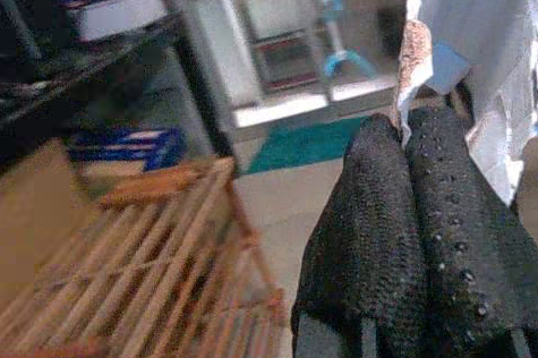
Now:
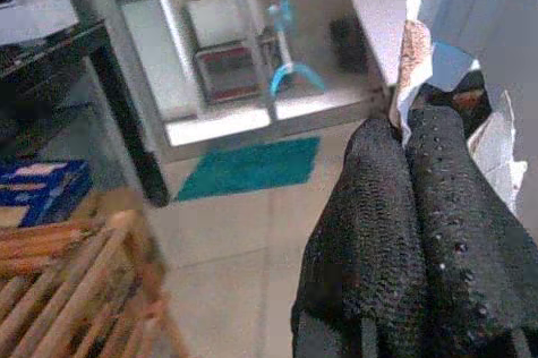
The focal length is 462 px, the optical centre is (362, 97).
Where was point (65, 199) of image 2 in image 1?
[170, 157]
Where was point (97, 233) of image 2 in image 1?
[207, 174]
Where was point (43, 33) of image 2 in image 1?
[142, 23]
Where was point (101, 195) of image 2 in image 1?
[191, 161]
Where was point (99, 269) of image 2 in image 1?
[213, 200]
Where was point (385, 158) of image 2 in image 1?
on the gripper
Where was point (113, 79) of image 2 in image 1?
[191, 66]
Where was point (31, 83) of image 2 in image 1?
[134, 64]
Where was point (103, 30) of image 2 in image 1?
[183, 21]
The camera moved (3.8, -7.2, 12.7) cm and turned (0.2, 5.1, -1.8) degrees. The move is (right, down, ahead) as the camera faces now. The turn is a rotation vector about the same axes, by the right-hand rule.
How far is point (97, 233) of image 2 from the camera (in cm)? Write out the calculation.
Same point in image 1: (207, 174)
Lens distortion: small
With the camera's turn undone = (207, 174) rotated by (-0.2, -5.1, 1.8) degrees = (157, 173)
Parallax in x = 157 − 97 = 60 px
Pixels from centre = 157 − 362 = -205 px
Depth = (focal length × move right − pixels from centre × move ahead) ÷ parallax = (462 × 3.8 − (-205) × 12.7) ÷ 60 = (1755.6 − (-2603.5)) ÷ 60 = 4359.1 ÷ 60 = 72.7 cm
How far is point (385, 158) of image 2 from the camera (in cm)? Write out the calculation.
Same point in image 1: it moves with the camera, so can't triangulate
Depth ≈ 7.2 cm
